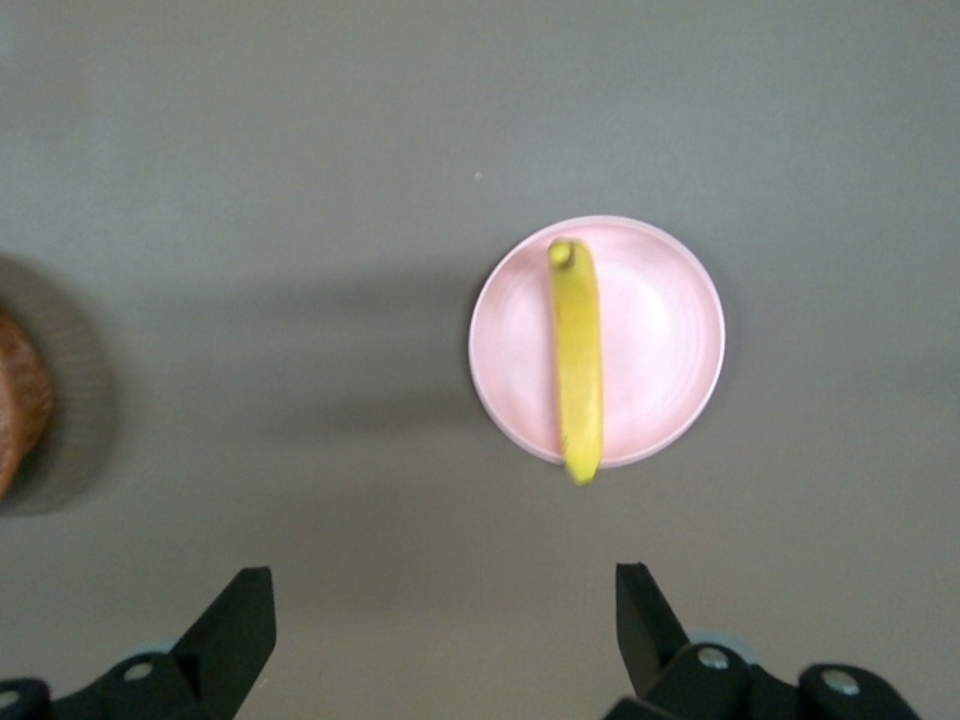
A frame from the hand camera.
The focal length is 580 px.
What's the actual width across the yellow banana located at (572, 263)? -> 3.5 centimetres
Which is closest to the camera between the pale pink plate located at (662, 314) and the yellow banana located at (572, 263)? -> the yellow banana
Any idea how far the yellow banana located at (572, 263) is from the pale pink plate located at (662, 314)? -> 11.5 centimetres
